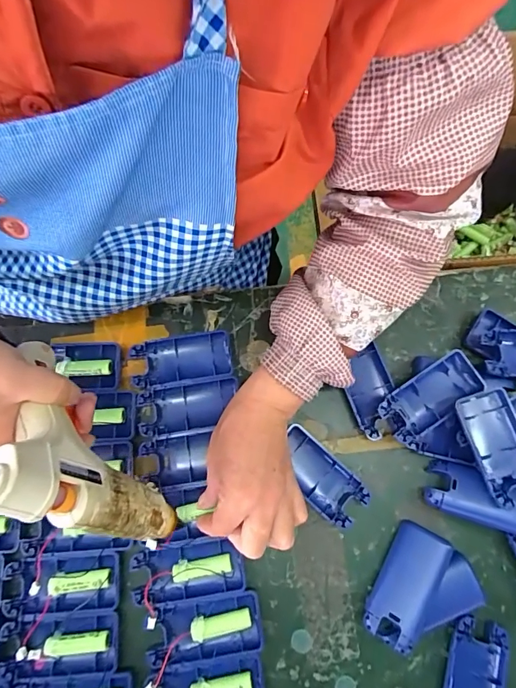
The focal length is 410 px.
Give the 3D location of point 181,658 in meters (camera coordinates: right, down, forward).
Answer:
(-0.061, 0.251, 0.330)

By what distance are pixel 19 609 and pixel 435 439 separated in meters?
0.384

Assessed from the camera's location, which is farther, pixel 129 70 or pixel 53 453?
pixel 53 453

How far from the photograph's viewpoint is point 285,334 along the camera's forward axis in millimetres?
321

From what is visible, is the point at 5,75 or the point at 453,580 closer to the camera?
the point at 5,75

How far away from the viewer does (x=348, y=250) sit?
0.305m

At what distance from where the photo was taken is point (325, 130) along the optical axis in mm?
243

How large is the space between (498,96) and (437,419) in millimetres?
245

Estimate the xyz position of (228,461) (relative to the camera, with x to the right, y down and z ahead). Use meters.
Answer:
(-0.022, 0.087, 0.307)

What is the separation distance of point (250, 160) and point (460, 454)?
304mm

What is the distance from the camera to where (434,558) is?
342mm

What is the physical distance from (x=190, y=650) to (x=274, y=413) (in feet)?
0.667

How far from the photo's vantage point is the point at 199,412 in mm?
384

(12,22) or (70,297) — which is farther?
(70,297)

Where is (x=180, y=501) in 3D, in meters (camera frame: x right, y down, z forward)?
(-0.067, 0.136, 0.358)

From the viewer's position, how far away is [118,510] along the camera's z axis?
268mm

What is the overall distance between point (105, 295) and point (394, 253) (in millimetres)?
218

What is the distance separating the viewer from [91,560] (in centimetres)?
34.8

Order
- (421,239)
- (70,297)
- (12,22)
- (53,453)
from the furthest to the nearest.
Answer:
(70,297) → (421,239) → (53,453) → (12,22)

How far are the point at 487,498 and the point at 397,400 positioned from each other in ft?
0.342

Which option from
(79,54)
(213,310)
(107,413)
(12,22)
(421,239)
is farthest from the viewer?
(213,310)

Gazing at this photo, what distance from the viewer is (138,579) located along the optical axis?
13.92 inches

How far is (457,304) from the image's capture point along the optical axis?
16.46 inches
